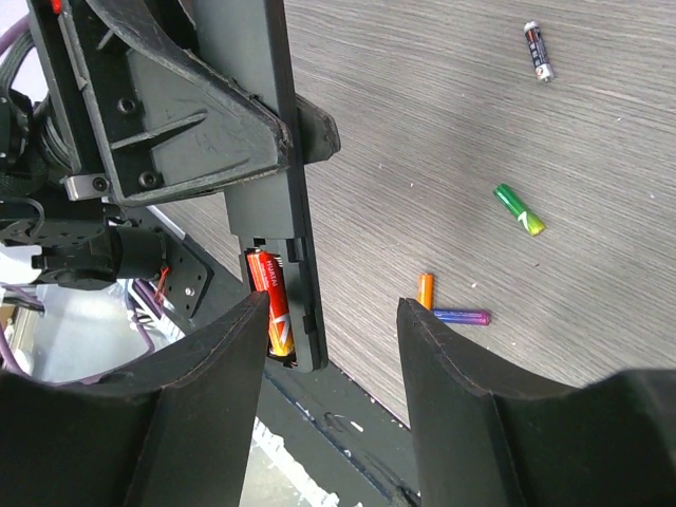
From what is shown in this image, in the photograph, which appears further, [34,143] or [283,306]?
[34,143]

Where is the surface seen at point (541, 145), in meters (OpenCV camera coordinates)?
(0.139, -0.075, 0.284)

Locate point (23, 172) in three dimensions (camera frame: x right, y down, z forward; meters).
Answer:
(-0.180, -0.046, 0.233)

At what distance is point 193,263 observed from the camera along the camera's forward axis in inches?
18.65

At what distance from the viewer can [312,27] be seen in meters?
0.398

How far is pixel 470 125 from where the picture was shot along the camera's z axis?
1.020ft

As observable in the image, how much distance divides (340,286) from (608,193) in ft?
0.706

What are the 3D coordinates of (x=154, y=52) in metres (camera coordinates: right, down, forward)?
(-0.063, -0.068, 0.139)

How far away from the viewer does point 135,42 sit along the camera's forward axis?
14.0 cm

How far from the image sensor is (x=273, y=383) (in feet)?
1.349

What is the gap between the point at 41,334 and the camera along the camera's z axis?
701 mm

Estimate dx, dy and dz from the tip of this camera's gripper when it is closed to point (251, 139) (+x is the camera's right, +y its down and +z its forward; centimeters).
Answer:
(-2.5, -5.4, -1.9)

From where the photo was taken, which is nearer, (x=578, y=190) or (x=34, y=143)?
(x=34, y=143)

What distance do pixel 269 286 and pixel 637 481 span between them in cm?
13.4

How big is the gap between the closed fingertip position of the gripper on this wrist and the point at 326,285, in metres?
0.232

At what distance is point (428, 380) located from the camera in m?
0.095

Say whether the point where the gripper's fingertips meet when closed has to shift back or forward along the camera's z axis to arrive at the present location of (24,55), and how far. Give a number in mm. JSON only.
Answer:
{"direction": "forward", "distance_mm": 28}

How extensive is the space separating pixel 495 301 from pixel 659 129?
0.476 feet

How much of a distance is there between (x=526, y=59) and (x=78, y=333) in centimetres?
68.8

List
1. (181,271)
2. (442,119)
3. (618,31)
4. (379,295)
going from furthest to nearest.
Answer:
1. (181,271)
2. (379,295)
3. (442,119)
4. (618,31)

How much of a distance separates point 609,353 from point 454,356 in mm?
227

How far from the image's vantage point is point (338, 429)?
1.210 ft

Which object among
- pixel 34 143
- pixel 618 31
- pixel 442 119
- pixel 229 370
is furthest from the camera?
pixel 442 119

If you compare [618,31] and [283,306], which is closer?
[283,306]

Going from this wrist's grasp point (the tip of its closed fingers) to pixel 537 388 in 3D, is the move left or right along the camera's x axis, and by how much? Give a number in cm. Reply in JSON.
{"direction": "right", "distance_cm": 3.5}

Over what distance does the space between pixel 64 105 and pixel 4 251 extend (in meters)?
0.261

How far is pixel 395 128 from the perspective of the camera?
1.135 ft
